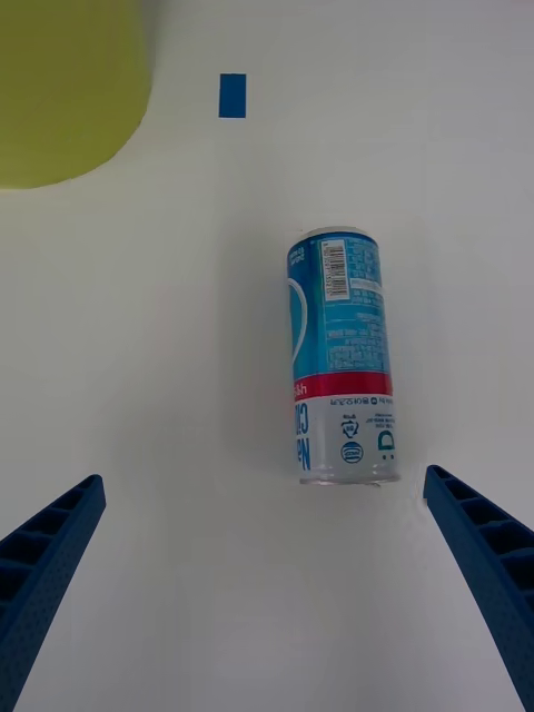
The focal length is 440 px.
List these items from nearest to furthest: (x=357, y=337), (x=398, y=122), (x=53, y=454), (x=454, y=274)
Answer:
(x=357, y=337), (x=53, y=454), (x=454, y=274), (x=398, y=122)

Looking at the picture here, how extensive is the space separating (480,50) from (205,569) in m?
0.404

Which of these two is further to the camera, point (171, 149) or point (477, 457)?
point (171, 149)

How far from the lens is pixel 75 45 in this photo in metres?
0.214

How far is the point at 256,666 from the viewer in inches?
8.92

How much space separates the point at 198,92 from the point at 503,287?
0.247m

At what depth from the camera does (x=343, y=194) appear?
0.291m

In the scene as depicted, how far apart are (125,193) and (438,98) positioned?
0.761 ft

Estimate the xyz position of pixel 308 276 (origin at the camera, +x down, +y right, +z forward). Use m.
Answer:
(-0.043, 0.024, 0.229)

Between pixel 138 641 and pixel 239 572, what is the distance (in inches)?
2.47

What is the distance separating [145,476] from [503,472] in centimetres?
20.7

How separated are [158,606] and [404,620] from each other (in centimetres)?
13.2

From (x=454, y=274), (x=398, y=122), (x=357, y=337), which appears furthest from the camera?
(x=398, y=122)

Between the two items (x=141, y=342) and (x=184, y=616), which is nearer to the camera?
(x=184, y=616)

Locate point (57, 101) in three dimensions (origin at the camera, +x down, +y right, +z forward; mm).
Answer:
(-138, -110, 231)

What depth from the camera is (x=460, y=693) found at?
22.6 centimetres

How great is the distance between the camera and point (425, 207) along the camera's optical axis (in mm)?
290

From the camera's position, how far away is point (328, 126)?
0.993 ft

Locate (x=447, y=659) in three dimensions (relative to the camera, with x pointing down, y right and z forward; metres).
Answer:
(0.160, 0.099, 0.230)

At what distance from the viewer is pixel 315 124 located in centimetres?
30.3

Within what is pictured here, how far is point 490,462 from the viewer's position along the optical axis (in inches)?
9.99

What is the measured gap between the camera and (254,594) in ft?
0.769

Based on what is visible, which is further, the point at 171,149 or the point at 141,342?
the point at 171,149
